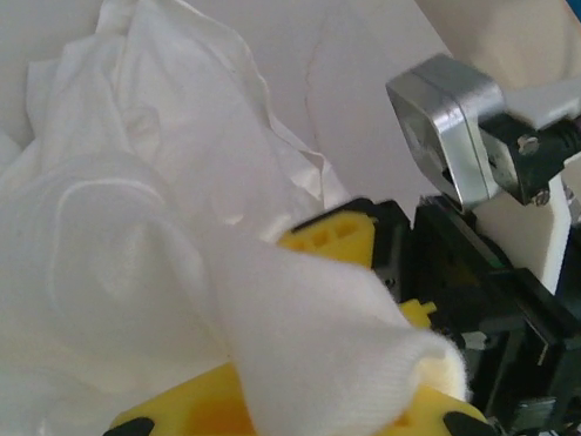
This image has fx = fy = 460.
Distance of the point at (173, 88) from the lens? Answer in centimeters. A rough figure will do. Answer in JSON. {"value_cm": 35}
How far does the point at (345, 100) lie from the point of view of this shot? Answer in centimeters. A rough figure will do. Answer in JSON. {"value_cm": 45}
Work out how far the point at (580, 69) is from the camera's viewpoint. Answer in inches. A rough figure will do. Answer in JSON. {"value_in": 23}
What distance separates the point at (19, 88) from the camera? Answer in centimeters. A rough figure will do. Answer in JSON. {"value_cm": 29}
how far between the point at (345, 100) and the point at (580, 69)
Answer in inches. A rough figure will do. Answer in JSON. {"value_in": 14}
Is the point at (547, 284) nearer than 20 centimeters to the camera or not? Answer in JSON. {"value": true}
